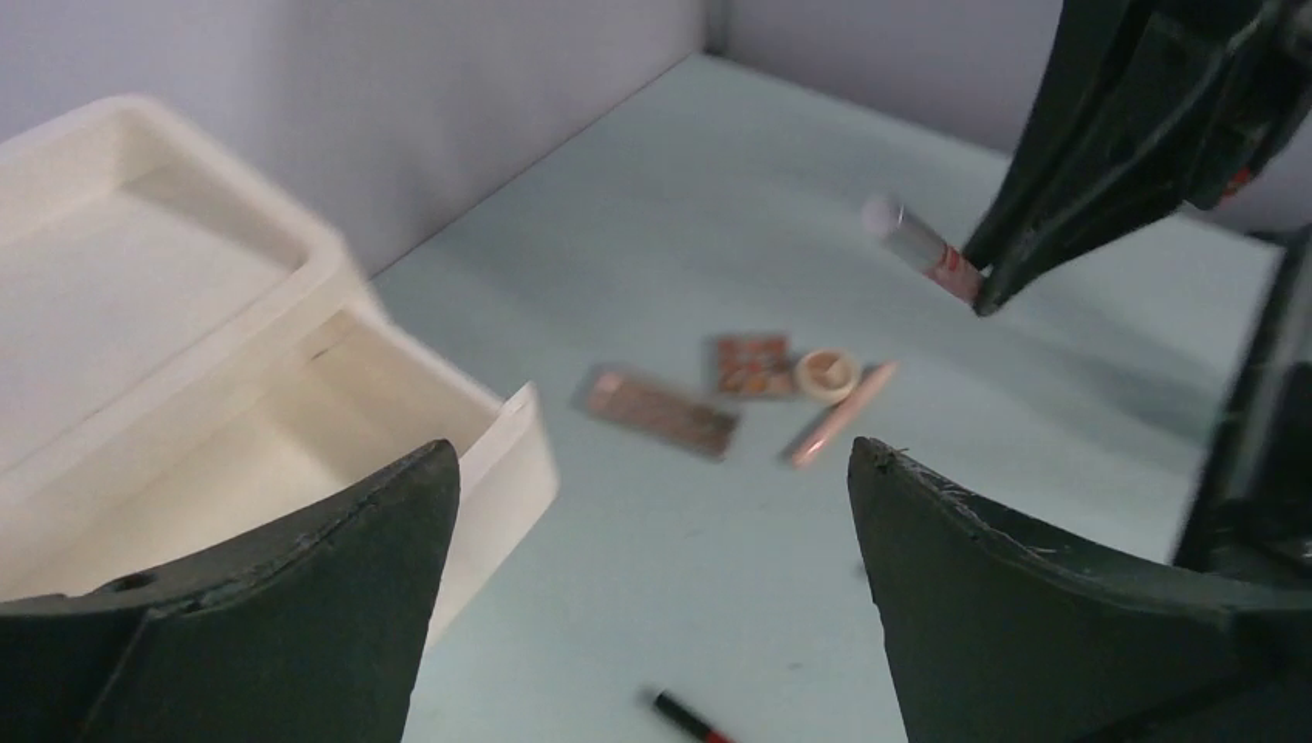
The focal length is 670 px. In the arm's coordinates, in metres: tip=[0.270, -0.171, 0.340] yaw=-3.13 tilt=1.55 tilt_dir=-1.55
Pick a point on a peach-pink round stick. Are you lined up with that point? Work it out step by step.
Peach-pink round stick: pixel (850, 409)
Where the gripper would land if lowered straight down: (696, 734)
Offset right in the image ≈ 0.133 m
Offset up in the image ≈ 0.232 m
Image right, in the arm's axes = (cos(yaw), sin(yaw)) = (cos(-3.13), sin(-3.13)) = (-1.000, -0.012)
Image up, in the arm's axes = (-sin(yaw), cos(yaw)) = (0.012, -1.000)
Move = offset right × image right + offset up × image up = 0.133 × (-1.000, -0.012) + 0.232 × (0.012, -1.000) = (-0.130, -0.234) m
Target = tip + move = (0.270, -0.171) + (-0.130, -0.234) = (0.140, -0.405) m
Length of the move = √((-0.130)² + (-0.234)²) = 0.268 m
Lined up (within 0.02 m)? 0.268 ≥ 0.02, so no
